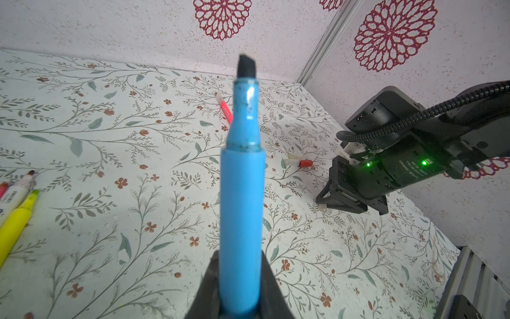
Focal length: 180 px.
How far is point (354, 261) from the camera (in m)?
0.330
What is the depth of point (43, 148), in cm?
25.7
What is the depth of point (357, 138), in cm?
26.1
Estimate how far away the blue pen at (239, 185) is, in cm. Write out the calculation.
Actual span ≈ 1.4 cm
Edge pixels: (220, 185), (263, 187)
Span in the image = sqrt((263 - 220)^2 + (187 - 185)^2) = 43 px
Distance = focal length * actual span / span in the image = 180 * 1.4 / 43 = 5.9 cm
